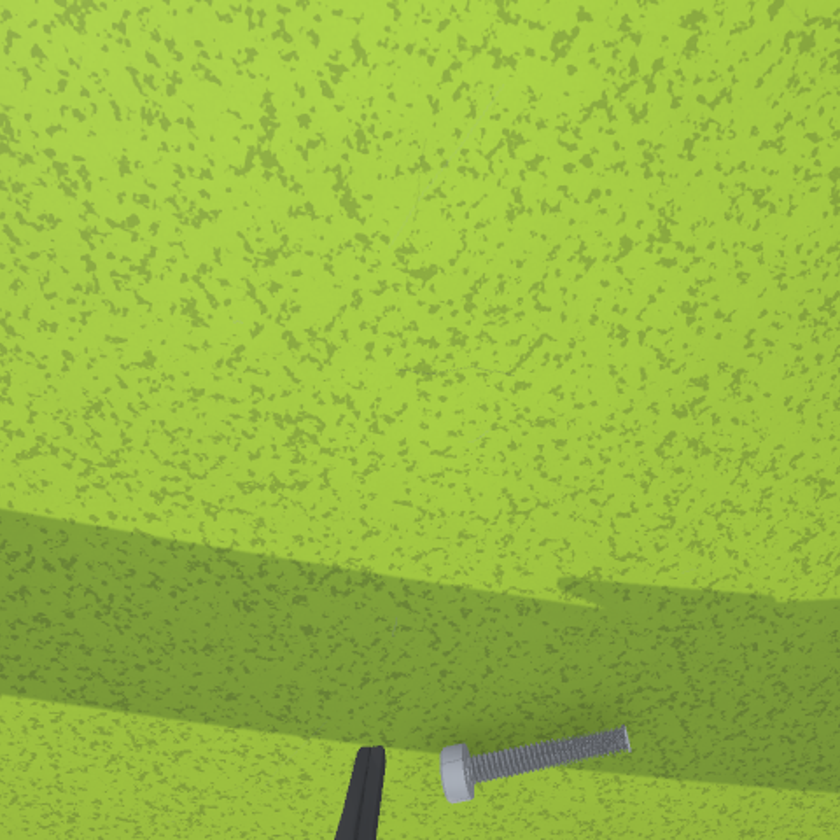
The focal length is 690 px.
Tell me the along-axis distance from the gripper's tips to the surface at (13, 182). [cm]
The surface at (13, 182) is 5.2 centimeters ahead.

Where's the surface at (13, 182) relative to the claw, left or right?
From what I can see, left.

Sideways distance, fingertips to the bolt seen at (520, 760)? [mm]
Should be 17 millimeters left.

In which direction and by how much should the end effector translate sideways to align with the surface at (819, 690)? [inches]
Something like 2.9 inches right.

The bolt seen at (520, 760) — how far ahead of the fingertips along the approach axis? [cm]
Roughly 5.5 centimeters ahead of the tips.

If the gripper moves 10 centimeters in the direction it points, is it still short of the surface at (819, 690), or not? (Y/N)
N

